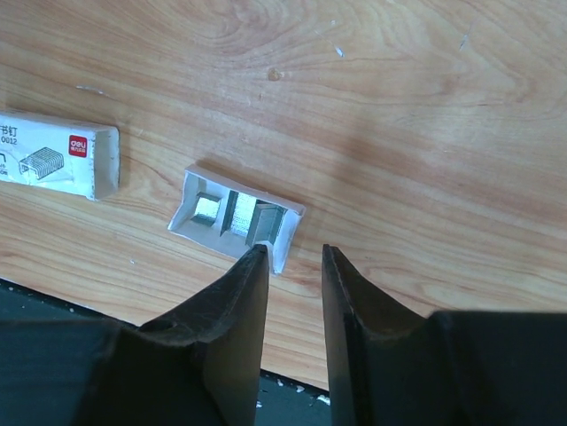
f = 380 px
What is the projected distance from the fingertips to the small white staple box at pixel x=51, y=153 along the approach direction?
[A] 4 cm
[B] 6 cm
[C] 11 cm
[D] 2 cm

[A]

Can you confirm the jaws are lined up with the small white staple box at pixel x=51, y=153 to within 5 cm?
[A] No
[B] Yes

[A]

